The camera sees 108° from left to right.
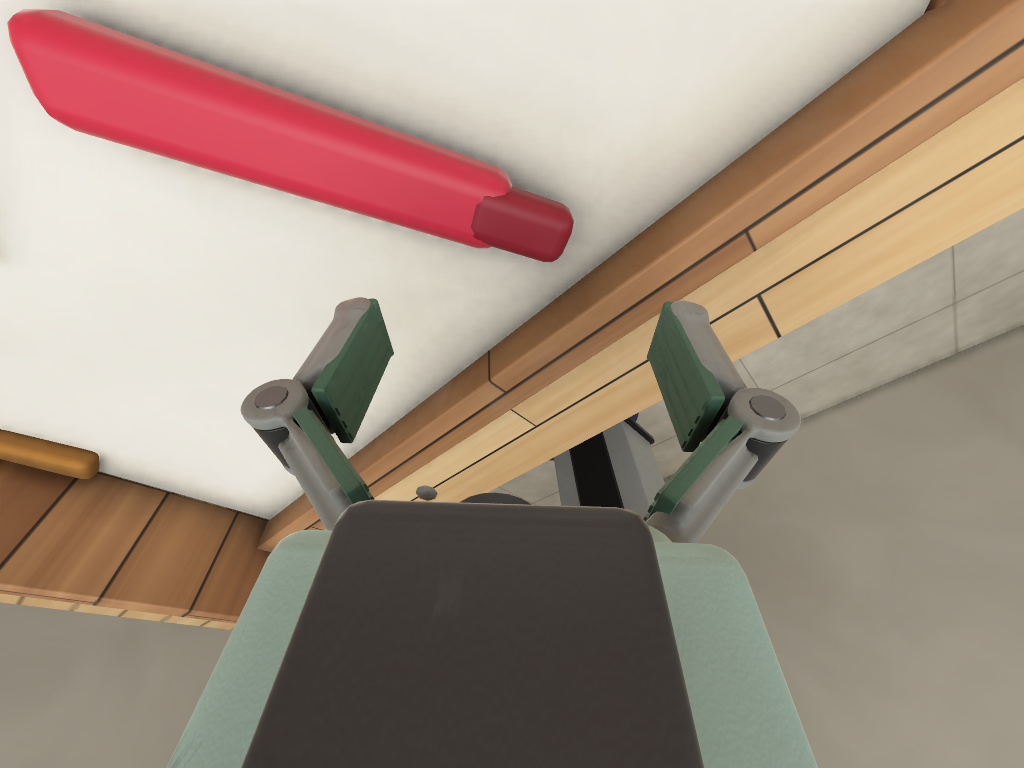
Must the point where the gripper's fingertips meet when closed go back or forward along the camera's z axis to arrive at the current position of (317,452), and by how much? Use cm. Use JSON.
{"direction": "back", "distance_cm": 5.1}

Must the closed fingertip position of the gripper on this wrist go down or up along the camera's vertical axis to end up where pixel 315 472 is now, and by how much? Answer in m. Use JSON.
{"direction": "down", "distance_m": 0.039}

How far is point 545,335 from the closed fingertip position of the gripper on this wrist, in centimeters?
7.6

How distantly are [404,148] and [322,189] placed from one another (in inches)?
1.46

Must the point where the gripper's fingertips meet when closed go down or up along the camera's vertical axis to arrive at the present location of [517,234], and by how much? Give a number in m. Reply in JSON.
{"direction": "up", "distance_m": 0.046}

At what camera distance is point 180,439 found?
296 millimetres

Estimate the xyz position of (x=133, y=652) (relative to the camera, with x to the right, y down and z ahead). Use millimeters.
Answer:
(-1404, 996, 1388)

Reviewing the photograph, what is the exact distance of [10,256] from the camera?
188 mm

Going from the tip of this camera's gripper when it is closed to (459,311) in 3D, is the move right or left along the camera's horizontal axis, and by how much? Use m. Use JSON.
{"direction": "left", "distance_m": 0.034}

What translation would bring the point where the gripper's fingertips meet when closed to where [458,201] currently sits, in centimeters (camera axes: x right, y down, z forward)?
(-2.5, -5.5, 2.1)

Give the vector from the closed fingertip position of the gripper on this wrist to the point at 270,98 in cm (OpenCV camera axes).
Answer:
(-8.8, -8.1, -0.2)

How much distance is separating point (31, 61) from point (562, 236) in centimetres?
18.6

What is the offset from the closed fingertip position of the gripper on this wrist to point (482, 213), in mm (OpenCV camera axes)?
(-15, -52, 24)

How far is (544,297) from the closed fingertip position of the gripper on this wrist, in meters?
0.094

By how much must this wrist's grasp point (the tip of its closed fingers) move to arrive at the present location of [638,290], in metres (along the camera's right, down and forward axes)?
(0.061, -0.026, 0.052)

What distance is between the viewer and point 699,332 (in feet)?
0.363

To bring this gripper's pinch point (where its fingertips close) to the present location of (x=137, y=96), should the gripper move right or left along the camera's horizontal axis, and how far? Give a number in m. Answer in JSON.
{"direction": "left", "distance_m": 0.129}

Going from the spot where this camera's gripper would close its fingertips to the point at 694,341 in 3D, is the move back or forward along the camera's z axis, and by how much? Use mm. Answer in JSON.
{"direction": "back", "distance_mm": 27}

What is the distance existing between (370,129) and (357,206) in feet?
0.094

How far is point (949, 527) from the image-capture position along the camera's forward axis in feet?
3.884
